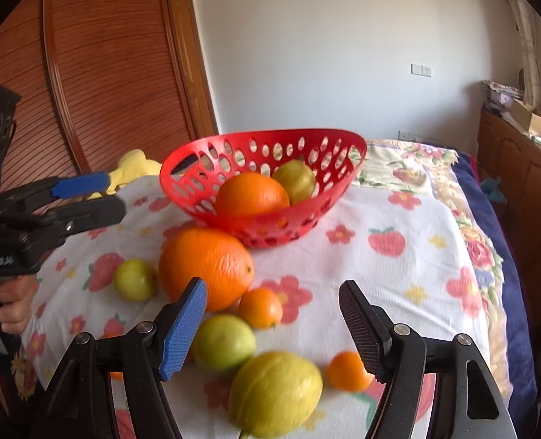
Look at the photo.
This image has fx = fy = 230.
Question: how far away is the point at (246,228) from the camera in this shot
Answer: 20.8 centimetres

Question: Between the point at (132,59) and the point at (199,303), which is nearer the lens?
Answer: the point at (199,303)

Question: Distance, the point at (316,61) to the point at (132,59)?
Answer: 143.3 centimetres

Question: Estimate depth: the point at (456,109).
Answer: 130.3 centimetres

